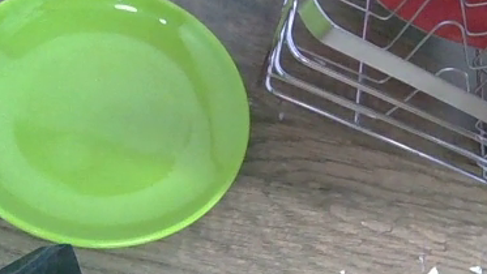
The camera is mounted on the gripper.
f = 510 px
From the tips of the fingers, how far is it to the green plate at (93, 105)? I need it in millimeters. 220 millimeters
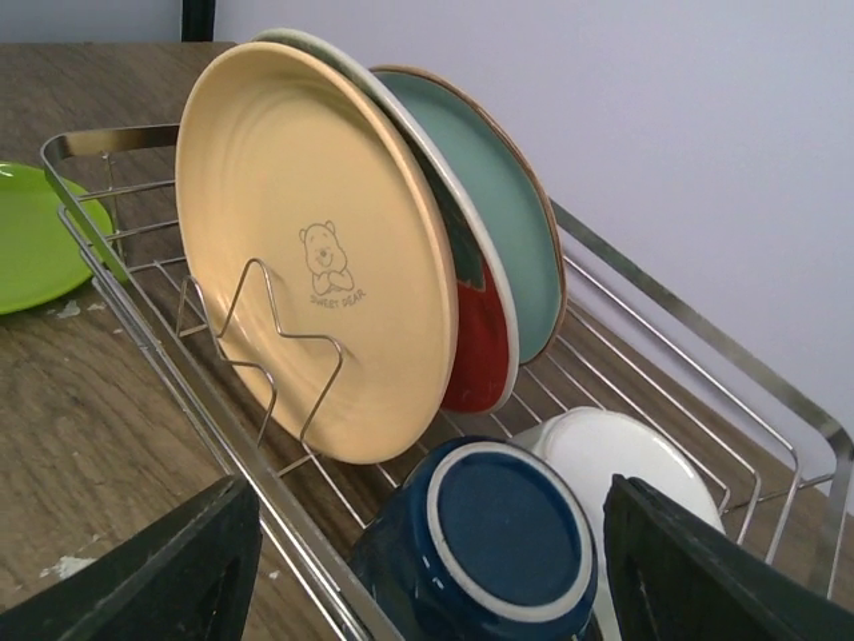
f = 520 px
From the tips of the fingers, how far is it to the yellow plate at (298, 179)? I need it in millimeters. 200 millimeters
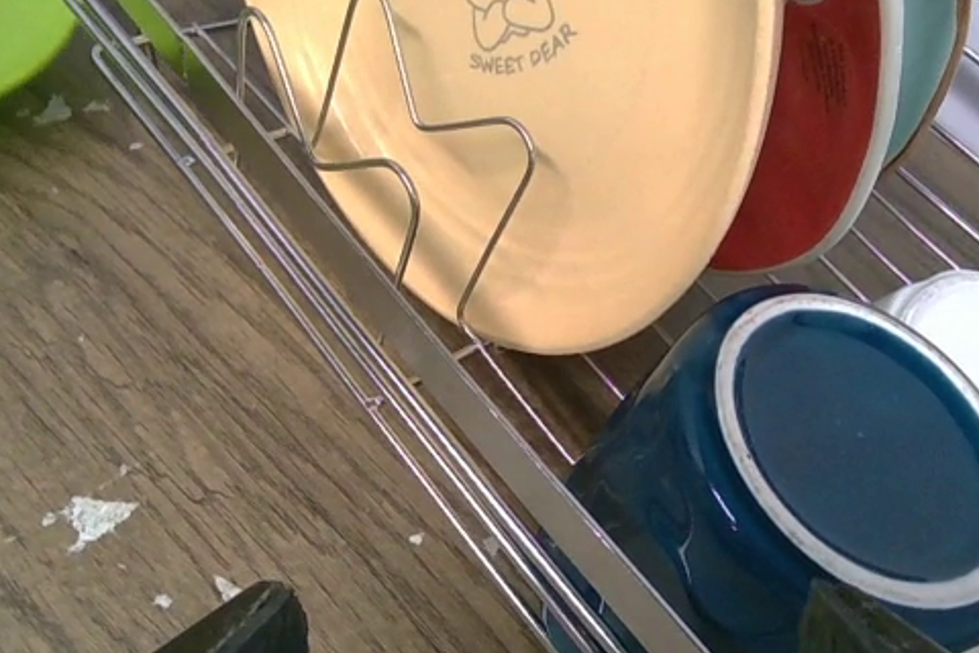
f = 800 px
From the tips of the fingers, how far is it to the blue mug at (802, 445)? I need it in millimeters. 73 millimeters
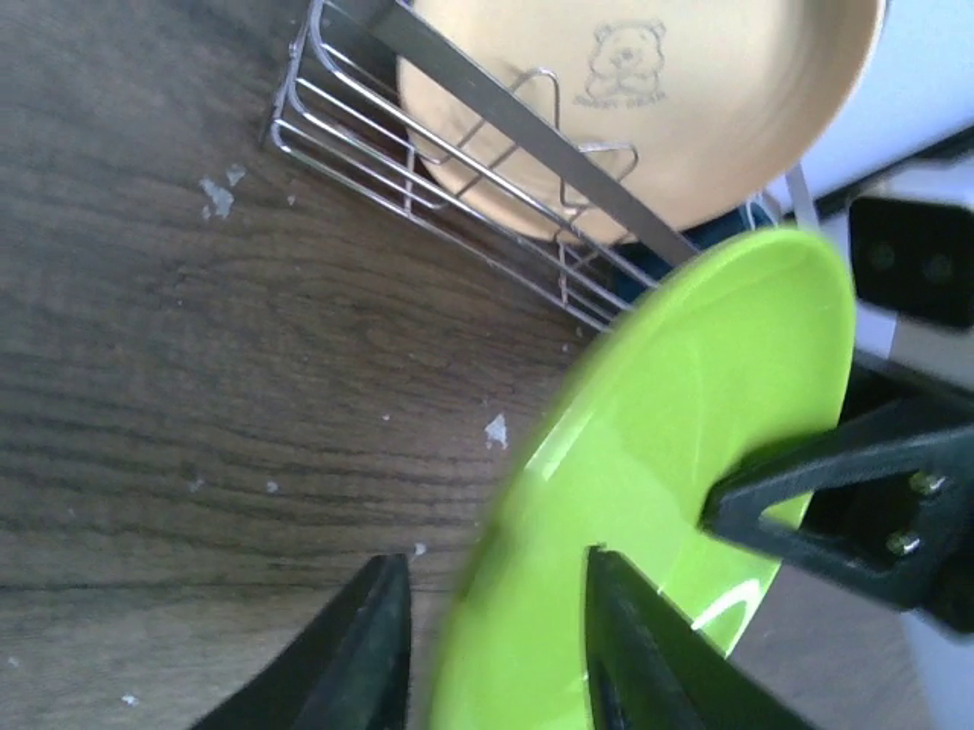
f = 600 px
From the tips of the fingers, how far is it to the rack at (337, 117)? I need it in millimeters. 267 millimeters
